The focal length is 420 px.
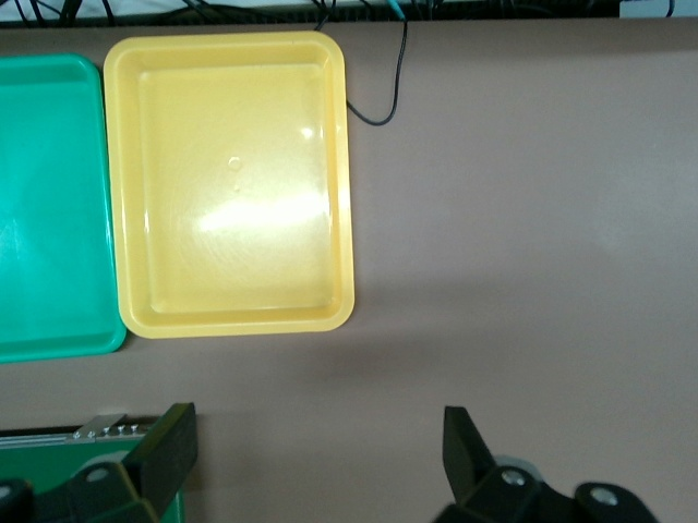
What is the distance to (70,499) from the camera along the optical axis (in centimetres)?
9.8

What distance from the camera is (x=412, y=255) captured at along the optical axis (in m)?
0.51

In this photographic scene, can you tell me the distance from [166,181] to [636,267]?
57.8 cm

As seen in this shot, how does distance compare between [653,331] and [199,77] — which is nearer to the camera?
[199,77]

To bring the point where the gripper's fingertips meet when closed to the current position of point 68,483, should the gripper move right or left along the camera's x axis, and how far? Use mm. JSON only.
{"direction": "left", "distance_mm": 60}

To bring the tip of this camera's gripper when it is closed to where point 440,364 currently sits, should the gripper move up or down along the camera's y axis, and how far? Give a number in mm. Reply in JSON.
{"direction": "down", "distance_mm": 64}

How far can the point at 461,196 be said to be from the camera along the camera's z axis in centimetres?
50.6

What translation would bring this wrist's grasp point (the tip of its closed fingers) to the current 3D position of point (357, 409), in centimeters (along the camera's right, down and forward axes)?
(1.7, 11.8, 34.8)

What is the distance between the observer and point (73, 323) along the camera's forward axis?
0.49m

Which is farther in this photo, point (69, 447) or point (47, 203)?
point (47, 203)

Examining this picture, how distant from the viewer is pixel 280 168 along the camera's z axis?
495 millimetres

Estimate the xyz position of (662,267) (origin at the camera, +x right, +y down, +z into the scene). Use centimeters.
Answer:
(38.6, 0.5, 51.9)

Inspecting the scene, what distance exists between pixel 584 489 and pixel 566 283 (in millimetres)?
466

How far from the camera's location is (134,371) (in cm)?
50.0

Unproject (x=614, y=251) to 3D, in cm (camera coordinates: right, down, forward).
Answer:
(32.4, -1.5, 51.6)

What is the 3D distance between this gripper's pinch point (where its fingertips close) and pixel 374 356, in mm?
352

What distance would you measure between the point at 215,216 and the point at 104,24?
0.26 meters

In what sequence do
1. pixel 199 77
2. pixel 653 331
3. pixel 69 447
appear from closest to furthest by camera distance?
pixel 69 447, pixel 199 77, pixel 653 331

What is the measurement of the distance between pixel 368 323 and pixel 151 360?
26.3cm

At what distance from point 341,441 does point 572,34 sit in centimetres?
56.6

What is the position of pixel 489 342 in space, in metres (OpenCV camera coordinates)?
(0.168, 0.097, 0.515)

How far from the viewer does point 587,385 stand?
20.53 inches

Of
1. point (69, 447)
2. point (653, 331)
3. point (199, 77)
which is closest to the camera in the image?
point (69, 447)

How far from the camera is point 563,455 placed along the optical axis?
1.720 feet

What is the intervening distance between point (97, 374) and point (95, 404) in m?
0.04

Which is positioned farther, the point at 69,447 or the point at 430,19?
the point at 430,19

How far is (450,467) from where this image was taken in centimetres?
13.7
